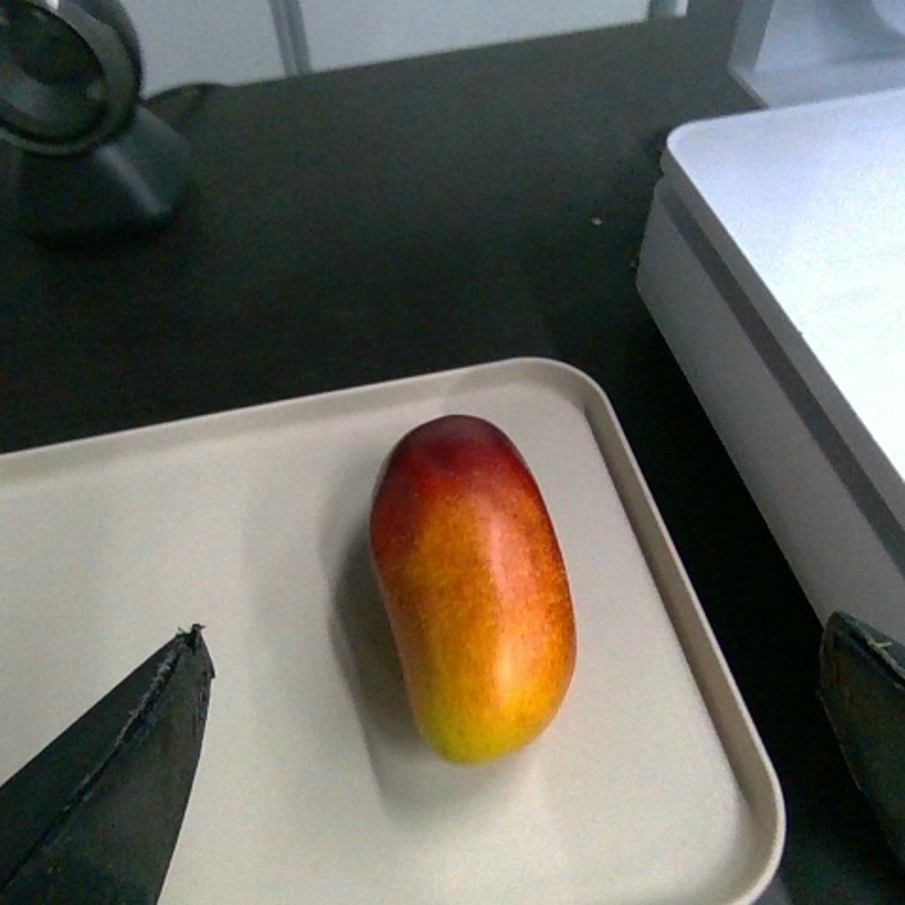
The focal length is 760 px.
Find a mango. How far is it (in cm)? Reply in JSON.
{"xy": [474, 587], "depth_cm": 21.8}
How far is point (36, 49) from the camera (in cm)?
35.0
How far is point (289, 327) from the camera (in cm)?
37.9
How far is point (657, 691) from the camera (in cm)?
25.1
